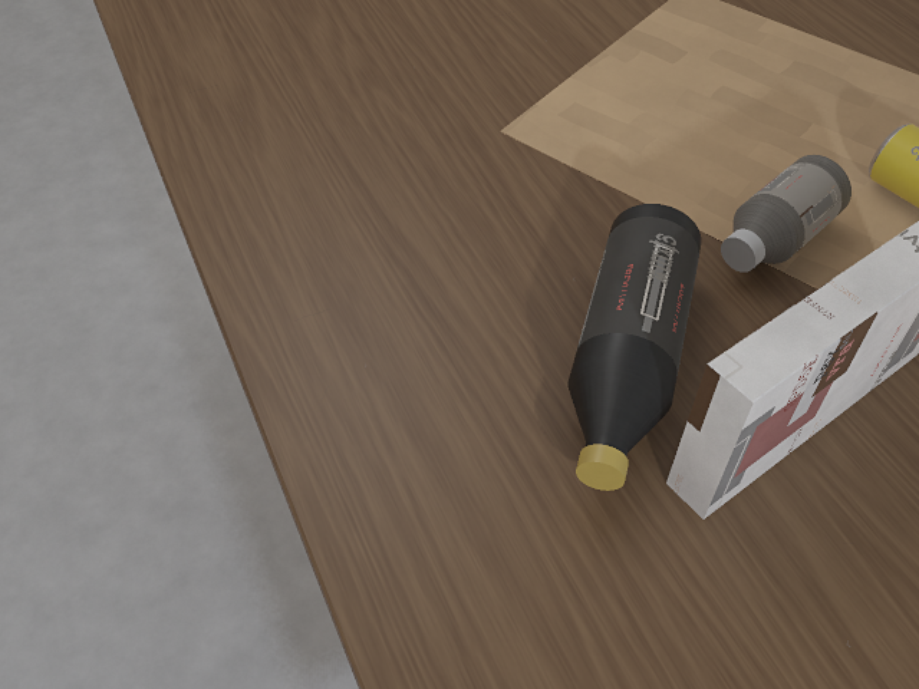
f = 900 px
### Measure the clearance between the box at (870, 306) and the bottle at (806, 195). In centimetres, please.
8

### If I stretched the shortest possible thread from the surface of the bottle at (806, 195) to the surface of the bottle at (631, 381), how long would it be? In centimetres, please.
2

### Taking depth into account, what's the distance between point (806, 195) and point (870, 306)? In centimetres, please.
19

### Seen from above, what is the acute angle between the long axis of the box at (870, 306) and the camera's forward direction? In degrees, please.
53

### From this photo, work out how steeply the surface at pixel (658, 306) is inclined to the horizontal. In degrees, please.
21

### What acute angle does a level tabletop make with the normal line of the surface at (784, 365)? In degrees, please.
90

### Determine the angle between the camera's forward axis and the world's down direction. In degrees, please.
40

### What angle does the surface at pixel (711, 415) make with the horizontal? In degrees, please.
90

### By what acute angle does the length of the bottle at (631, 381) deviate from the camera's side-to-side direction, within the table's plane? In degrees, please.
73

